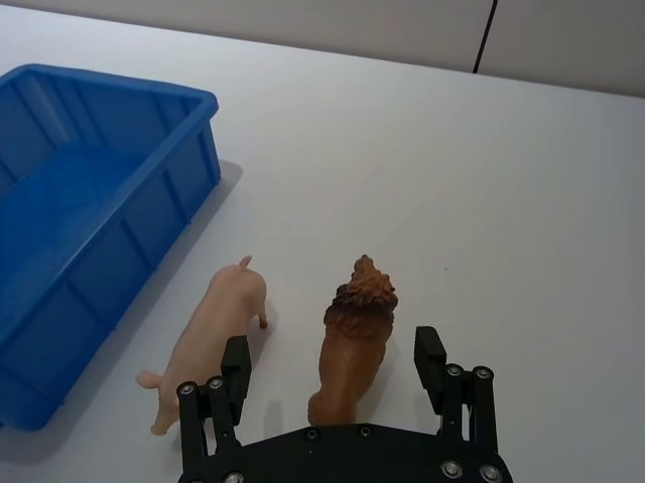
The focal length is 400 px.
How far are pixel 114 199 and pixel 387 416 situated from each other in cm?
19.3

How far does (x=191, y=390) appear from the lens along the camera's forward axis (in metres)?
0.14

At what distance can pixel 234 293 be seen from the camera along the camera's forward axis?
0.682 feet

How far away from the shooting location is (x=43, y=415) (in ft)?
0.68

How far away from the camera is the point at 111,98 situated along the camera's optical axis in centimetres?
31.3

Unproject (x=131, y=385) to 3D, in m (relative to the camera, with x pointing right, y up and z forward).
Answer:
(-0.108, -0.082, 0.225)

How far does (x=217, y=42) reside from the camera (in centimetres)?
50.3

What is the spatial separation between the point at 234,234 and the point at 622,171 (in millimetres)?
332

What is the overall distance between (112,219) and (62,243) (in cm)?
11.0

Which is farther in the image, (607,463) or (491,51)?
(491,51)

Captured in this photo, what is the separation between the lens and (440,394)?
146 mm

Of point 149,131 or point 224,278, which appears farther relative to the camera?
point 149,131

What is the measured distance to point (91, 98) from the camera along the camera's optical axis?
32.0 cm

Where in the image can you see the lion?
[358,307]

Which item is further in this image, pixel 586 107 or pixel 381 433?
pixel 586 107

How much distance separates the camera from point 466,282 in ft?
0.88

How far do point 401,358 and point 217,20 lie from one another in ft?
1.58

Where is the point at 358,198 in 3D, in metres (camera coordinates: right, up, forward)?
(0.031, 0.035, 0.323)

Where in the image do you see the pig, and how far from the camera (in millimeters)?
[217, 333], 195 millimeters
